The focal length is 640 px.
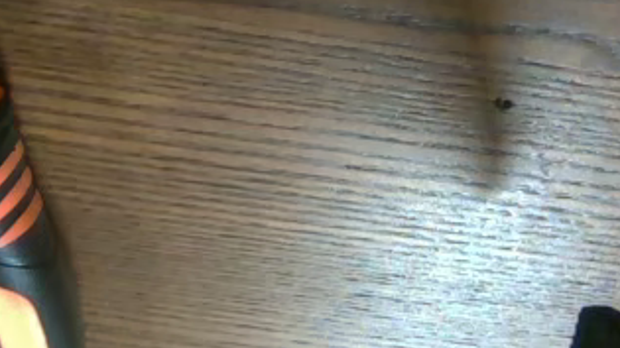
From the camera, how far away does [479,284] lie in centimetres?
12.8

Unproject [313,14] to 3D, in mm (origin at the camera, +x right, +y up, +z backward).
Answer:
(1, 25, -98)

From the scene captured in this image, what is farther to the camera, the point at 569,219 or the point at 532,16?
the point at 569,219

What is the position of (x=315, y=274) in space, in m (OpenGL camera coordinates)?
(0.001, -0.019, -0.126)

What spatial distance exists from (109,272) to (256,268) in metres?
0.03

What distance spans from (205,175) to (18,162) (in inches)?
1.23

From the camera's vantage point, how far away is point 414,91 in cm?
10.5

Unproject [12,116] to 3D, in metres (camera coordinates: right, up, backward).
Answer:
(-0.048, 0.009, -0.100)

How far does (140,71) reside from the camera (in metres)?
0.10

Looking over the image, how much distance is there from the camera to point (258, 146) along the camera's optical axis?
0.361 ft

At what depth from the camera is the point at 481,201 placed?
0.12 meters

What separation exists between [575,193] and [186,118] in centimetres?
7.0

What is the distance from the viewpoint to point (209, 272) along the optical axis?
4.91 inches

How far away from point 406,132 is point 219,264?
44 mm

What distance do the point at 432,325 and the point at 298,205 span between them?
0.04 meters

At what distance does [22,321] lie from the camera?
10.8 cm

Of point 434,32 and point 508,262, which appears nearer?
point 434,32

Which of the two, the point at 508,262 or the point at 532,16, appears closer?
the point at 532,16

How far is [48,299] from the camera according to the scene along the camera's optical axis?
0.11 metres

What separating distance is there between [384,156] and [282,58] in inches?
1.00

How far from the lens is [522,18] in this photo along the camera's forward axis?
99 mm
